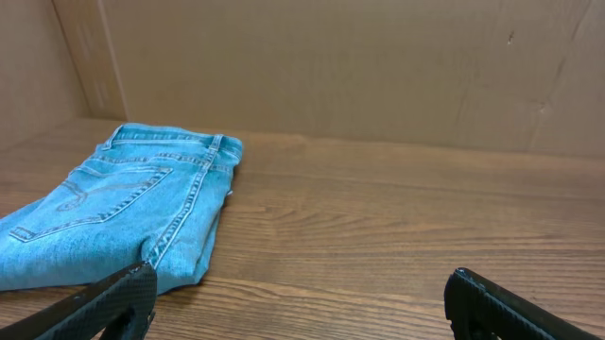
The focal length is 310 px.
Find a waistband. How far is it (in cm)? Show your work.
Position in the image: (135, 132)
Edge pixels: (112, 134), (242, 145)
Span in pixels = √((242 - 112)² + (145 - 134)²) = 130 px
Real span ≈ 19.3 cm
Depth = focal length × real span / span in pixels = 310 × 19.3 / 130 = 46.0 cm
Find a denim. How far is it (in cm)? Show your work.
Position in the image: (130, 211)
Edge pixels: (28, 205), (220, 210)
Span in pixels = √((220 - 28)² + (210 - 205)²) = 192 px
Real span ≈ 20.4 cm
Depth = focal length × real span / span in pixels = 310 × 20.4 / 192 = 32.9 cm
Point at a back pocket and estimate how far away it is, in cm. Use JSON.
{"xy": [95, 194], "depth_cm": 33.1}
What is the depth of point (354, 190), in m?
0.455
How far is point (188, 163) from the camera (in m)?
0.402
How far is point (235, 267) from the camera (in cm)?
31.6
